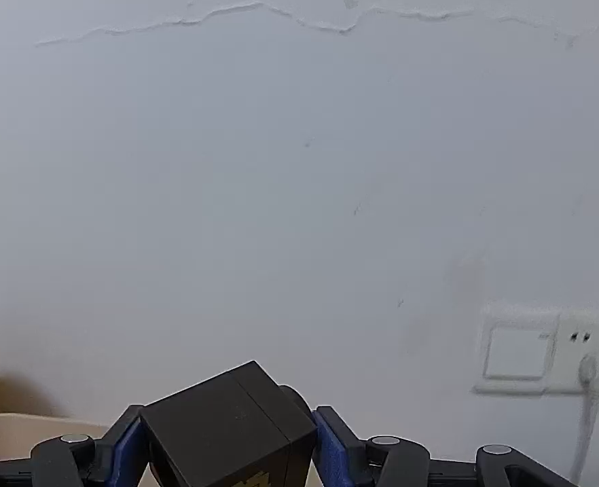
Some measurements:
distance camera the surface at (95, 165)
Close to 0.478 meters.
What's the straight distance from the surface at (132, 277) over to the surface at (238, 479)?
I get 0.416 meters.
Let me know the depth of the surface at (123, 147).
Close to 0.475 meters.
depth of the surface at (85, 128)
0.473 meters.
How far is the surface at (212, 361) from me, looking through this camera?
It's 0.502 meters away.
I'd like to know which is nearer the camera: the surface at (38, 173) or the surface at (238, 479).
the surface at (238, 479)
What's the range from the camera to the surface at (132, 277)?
I'd say 0.492 meters.
